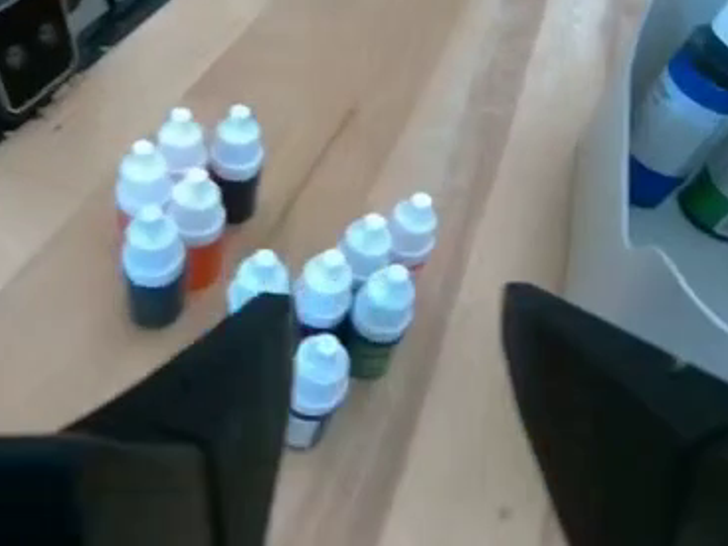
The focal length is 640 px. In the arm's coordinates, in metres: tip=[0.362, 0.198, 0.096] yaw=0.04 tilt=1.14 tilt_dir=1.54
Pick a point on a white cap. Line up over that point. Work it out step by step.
White cap: at (321, 361)
Going straight down, the gripper lands at: (323, 507)
Gap right in the image ≈ -0.007 m
Gap up in the image ≈ 0.021 m
Image right, in the arm's axes = (cos(yaw), sin(yaw)) = (cos(0.04), sin(0.04)) = (0.999, 0.040)
Image up, in the arm's axes = (-sin(yaw), cos(yaw)) = (-0.040, 0.999)
Move = gap right × image right + gap up × image up = -0.007 × (0.999, 0.040) + 0.021 × (-0.040, 0.999) = (-0.008, 0.021) m
Target = tip + move = (0.362, 0.198) + (-0.008, 0.021) = (0.354, 0.219) m
Length of the move = √((-0.008)² + 0.021²) = 0.022 m
Already lined up (within 0.02 m)? 0.022 ≥ 0.02, so no
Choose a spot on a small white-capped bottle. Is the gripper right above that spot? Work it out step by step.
Small white-capped bottle: at (264, 260)
Going straight down, the gripper lands at: (323, 507)
Gap right in the image ≈ -0.024 m
Gap up in the image ≈ 0.048 m
Image right, in the arm's axes = (cos(yaw), sin(yaw)) = (cos(0.04), sin(0.04)) = (0.999, 0.040)
Image up, in the arm's axes = (-sin(yaw), cos(yaw)) = (-0.040, 0.999)
Move = gap right × image right + gap up × image up = -0.024 × (0.999, 0.040) + 0.048 × (-0.040, 0.999) = (-0.026, 0.047) m
Target = tip + move = (0.362, 0.198) + (-0.026, 0.047) = (0.336, 0.245) m
Length of the move = √((-0.026)² + 0.047²) = 0.054 m
Lined up (within 0.02 m)? 0.054 ≥ 0.02, so no
